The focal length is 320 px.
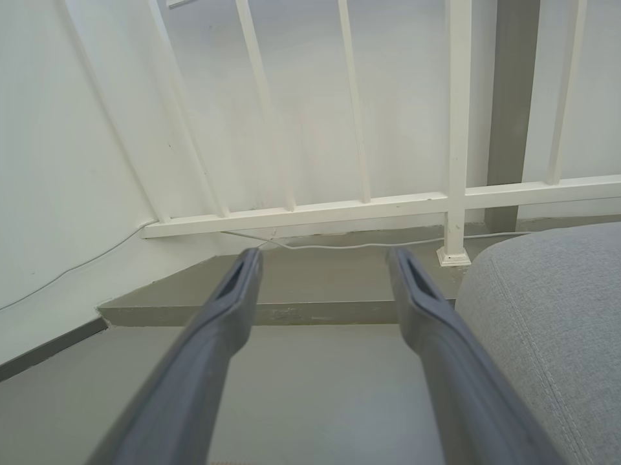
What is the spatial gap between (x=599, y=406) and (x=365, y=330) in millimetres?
550

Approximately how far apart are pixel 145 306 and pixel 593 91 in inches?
47.63

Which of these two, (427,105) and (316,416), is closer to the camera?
(316,416)

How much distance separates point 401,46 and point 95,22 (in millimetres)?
736

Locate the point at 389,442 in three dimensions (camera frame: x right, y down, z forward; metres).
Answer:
(0.133, 0.355, 0.525)

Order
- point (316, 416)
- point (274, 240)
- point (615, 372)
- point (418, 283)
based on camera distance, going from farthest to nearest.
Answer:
point (274, 240), point (316, 416), point (615, 372), point (418, 283)

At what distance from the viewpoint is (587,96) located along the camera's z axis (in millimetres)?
643

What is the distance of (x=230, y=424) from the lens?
2.011 feet

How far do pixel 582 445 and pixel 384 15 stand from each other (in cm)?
87.0

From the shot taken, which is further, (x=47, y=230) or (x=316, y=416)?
(x=47, y=230)

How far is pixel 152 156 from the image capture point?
87.5 centimetres

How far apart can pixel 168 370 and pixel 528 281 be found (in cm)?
38.7

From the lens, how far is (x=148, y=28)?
66.3cm

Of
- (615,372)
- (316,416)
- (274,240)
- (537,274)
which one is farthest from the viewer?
(274,240)

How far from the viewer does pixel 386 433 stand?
1.769 feet

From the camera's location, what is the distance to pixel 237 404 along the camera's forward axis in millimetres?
651

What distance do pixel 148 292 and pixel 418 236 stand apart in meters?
0.829

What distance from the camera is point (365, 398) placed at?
0.605 metres

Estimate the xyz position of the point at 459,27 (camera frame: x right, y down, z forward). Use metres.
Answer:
(0.272, -0.374, 0.561)

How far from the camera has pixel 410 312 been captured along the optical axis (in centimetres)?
8.4

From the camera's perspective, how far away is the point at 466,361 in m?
0.066

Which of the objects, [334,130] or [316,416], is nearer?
[316,416]

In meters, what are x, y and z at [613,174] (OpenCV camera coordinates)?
(0.699, -0.135, 0.696)
